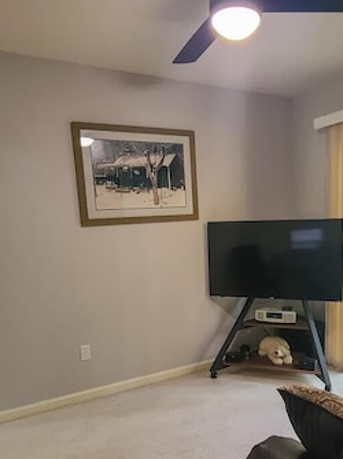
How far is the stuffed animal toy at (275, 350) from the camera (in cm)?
335.9
